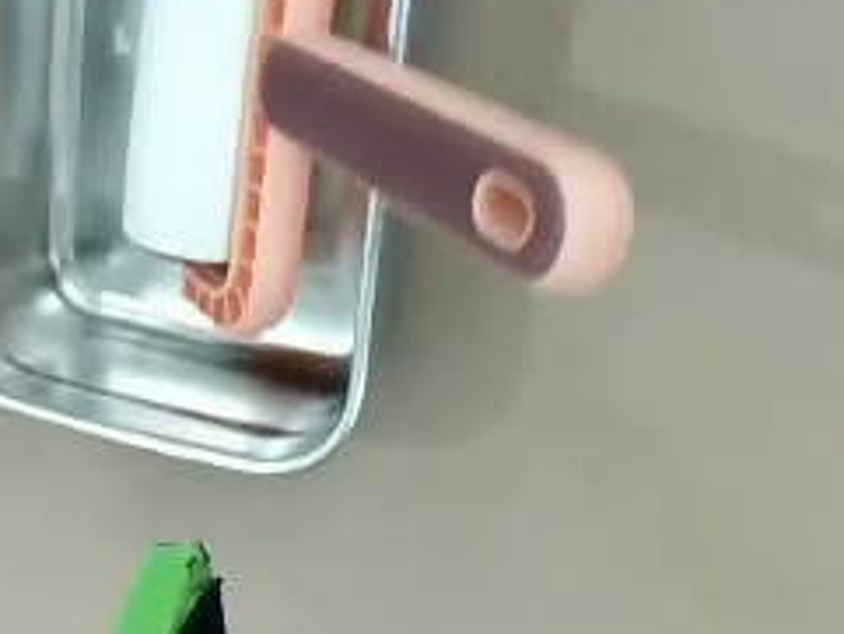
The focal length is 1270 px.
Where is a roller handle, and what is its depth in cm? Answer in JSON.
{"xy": [523, 194], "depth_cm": 20.9}
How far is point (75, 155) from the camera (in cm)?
34.5
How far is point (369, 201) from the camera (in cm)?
29.2
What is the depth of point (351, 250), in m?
0.326
